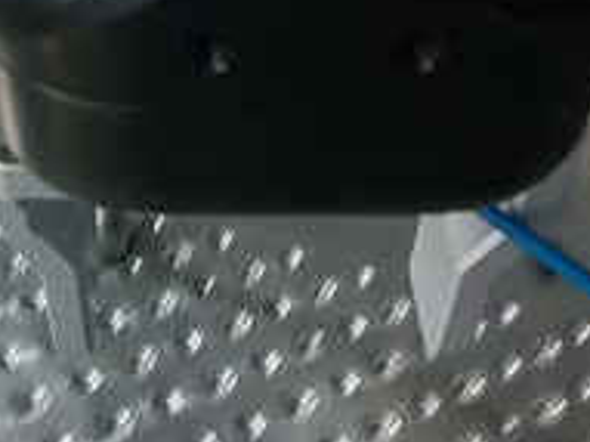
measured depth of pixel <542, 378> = 24.8 centimeters
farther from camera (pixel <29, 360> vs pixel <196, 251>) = pixel <196, 251>
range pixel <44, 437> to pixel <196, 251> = 7.3 centimeters
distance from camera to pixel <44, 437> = 20.1 centimeters
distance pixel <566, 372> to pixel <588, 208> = 7.4 centimeters
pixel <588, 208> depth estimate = 30.8 centimeters
